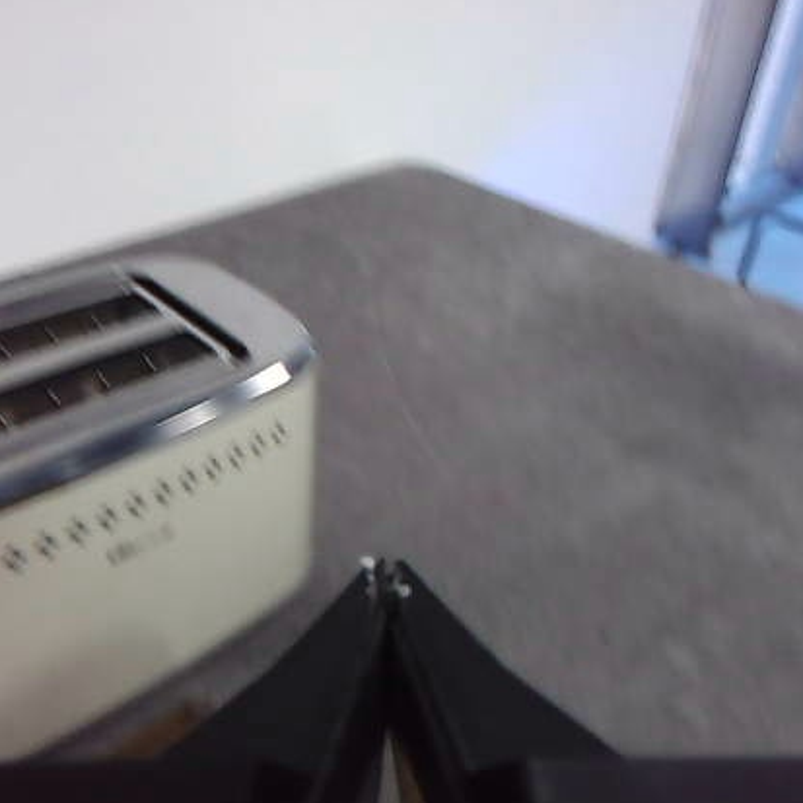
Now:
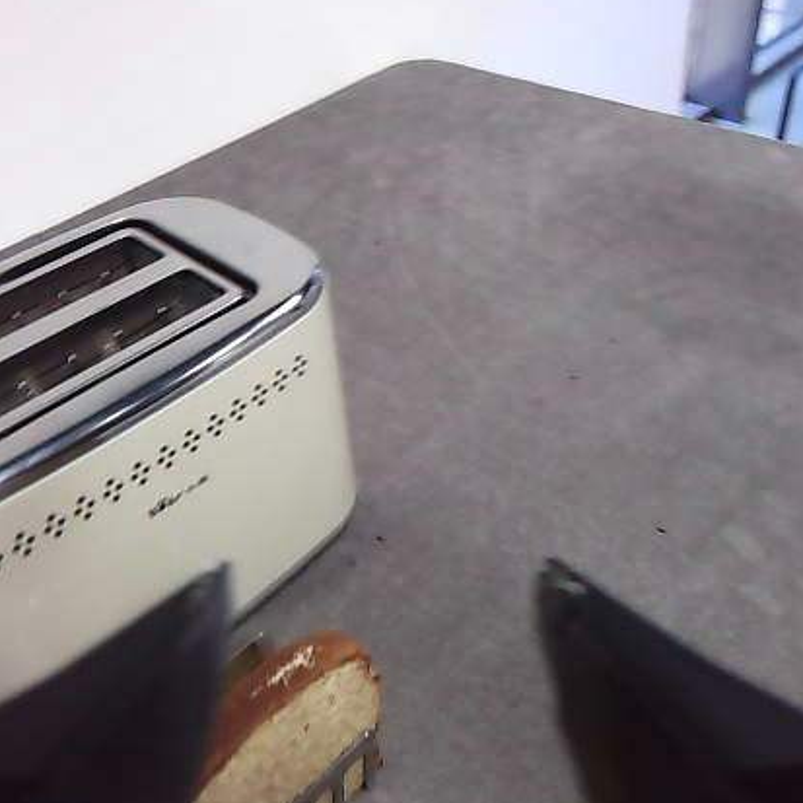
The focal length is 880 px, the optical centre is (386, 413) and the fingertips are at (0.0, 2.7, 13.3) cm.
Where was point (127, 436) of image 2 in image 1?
[102, 481]
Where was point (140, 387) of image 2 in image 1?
[121, 435]
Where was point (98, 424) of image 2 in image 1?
[74, 466]
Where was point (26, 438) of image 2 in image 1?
[0, 470]
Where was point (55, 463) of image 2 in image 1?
[26, 499]
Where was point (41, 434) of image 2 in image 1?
[16, 468]
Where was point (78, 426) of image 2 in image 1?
[54, 466]
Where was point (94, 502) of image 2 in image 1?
[59, 542]
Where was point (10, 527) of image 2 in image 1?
out of view
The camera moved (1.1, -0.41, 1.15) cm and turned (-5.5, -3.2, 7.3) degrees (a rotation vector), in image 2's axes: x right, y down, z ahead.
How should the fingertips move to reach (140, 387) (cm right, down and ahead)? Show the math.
In image 1: (121, 435)
Lens distortion: small
Without the rotation = (121, 435) rotated by (5.5, 3.2, -7.3) degrees = (173, 381)
Parallax in x = 173 - 140 = 33 px
Pixels from centre = 173 - 386 = -213 px
Depth = (focal length · move right - pixels from centre · move ahead) / parallax = (880 · 1.1 - (-213) · 1.15) / 33 = (968 - (-244.95)) / 33 = 1212.95 / 33 = 36.8 cm
Right of the camera = (x - centre x) · depth / focal length = (140 - 386) · 36.8 / 880 = -10.3 cm
Down from the camera = (y - centre y) · depth / focal length = (387 - 413) · 36.8 / 880 = -1.1 cm
From the fingertips = (right, down, depth) - fingertips = (-10.3, -1.1, 36.8) - (0.0, 2.7, 13.3) = (-10.3, -3.8, 23.5) cm
Is that point where the fingertips would close? no
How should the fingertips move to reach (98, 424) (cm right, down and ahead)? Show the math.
In image 1: (74, 466)
Lens distortion: small
Without the rotation = (74, 466) rotated by (5.5, 3.2, -7.3) degrees = (133, 417)
Parallax in x = 133 - 98 = 35 px
Pixels from centre = 133 - 386 = -253 px
Depth = (focal length · move right - pixels from centre · move ahead) / parallax = (880 · 1.1 - (-253) · 1.15) / 35 = (968 - (-290.95)) / 35 = 1258.95 / 35 = 36.0 cm
Right of the camera = (x - centre x) · depth / focal length = (98 - 386) · 36.0 / 880 = -11.8 cm
Down from the camera = (y - centre y) · depth / focal length = (424 - 413) · 36.0 / 880 = 0.5 cm
From the fingertips = (right, down, depth) - fingertips = (-11.8, 0.5, 36.0) - (0.0, 2.7, 13.3) = (-11.8, -2.2, 22.7) cm
Is that point where the fingertips would close? no
